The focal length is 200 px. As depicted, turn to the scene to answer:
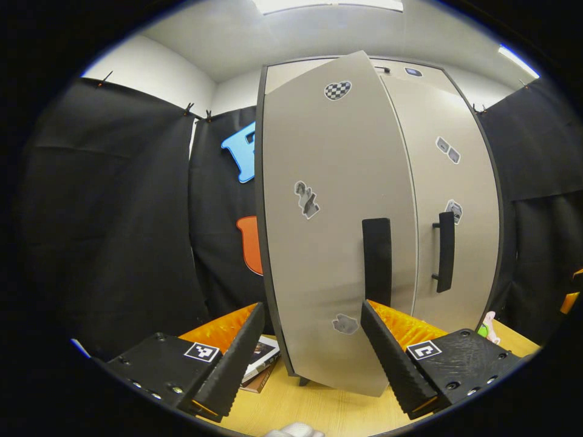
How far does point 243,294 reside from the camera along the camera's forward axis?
81.2cm

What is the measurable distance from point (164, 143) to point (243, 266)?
2.441ft

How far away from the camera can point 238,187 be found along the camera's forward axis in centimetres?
85.4

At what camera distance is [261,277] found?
80.8cm

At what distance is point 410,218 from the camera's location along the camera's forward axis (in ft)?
0.61

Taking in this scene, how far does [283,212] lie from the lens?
0.31 m

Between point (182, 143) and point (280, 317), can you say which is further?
point (182, 143)

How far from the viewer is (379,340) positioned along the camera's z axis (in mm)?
89

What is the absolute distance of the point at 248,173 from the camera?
861mm

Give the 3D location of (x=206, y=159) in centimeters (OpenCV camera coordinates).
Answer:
(-43.1, -33.2, 86.7)

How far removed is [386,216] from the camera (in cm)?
20.4

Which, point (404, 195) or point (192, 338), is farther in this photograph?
point (404, 195)

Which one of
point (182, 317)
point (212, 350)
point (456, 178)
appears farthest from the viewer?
point (182, 317)

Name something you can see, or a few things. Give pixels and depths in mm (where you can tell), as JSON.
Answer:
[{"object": "beige shoe cabinet", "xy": [348, 182]}, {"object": "books", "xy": [260, 358], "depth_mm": 486}]

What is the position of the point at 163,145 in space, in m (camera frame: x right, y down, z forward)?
(-0.600, -0.373, 0.692)

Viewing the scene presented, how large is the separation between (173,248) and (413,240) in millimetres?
835

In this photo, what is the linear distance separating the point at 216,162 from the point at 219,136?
172 mm

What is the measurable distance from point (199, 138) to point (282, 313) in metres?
1.00
